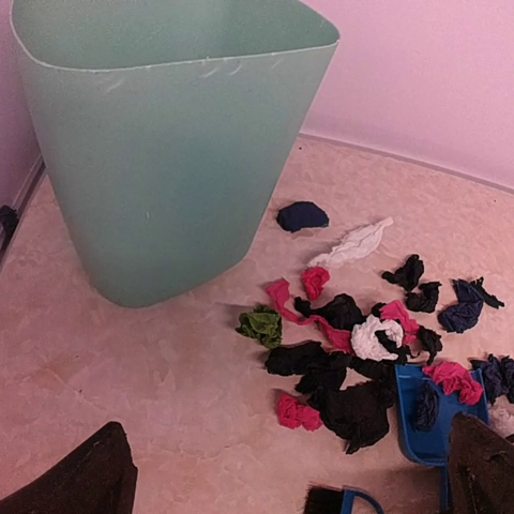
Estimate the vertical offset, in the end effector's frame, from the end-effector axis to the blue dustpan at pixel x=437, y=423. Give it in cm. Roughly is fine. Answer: Down by 23 centimeters
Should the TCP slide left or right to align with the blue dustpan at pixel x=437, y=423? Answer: Right
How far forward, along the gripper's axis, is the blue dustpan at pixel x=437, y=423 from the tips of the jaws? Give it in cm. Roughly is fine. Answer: About 18 centimeters
